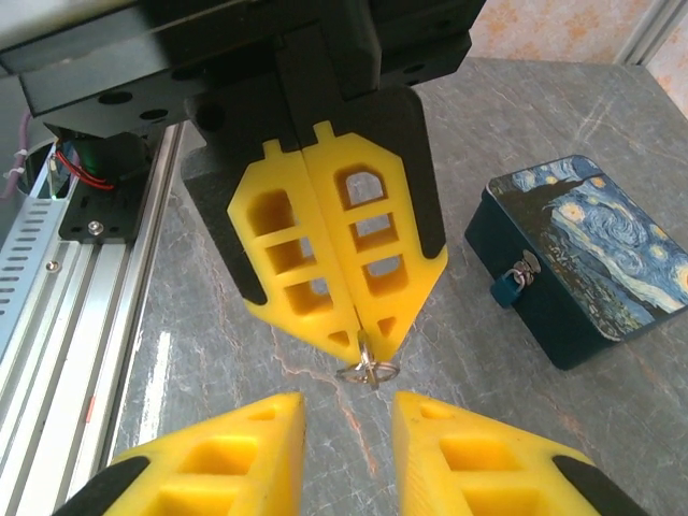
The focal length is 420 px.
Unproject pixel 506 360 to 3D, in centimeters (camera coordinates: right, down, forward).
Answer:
(14.1, 9.4, 37.2)

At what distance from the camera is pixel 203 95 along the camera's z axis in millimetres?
86

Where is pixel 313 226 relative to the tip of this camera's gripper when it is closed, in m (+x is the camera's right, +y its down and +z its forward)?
(-0.008, -0.041, 0.001)

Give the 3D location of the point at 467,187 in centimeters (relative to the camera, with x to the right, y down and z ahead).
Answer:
(13.8, -7.8, 49.0)

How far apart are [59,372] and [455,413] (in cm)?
36.3

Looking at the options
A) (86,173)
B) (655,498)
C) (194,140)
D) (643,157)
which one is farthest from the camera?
(643,157)

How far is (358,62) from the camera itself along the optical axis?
8.1 centimetres

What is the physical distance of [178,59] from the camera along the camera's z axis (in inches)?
3.12

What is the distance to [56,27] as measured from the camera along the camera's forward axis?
0.074 metres

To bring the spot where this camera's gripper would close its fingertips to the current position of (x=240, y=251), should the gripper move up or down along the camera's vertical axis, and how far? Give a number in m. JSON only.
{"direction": "up", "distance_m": 0.036}

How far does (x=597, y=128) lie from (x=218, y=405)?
1.938 feet

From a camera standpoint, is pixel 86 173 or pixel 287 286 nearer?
pixel 287 286

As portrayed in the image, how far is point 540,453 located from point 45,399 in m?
0.376

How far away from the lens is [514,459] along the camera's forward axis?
0.219ft

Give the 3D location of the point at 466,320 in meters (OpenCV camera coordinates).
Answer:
(0.110, 0.062, 0.391)

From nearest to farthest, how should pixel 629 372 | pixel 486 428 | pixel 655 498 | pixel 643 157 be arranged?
1. pixel 486 428
2. pixel 655 498
3. pixel 629 372
4. pixel 643 157

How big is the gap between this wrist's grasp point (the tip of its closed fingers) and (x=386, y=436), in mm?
259

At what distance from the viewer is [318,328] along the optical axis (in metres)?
0.106

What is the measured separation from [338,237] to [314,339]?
0.094ft

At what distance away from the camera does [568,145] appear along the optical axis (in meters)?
0.551

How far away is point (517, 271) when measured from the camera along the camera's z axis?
37.4 cm

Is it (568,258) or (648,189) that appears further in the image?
(648,189)

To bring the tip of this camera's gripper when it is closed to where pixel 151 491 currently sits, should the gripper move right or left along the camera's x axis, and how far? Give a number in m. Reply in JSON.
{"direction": "left", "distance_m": 0.028}

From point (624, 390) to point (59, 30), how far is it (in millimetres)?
444

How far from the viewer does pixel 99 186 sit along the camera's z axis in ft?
1.382

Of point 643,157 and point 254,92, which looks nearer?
point 254,92

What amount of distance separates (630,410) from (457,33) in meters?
0.374
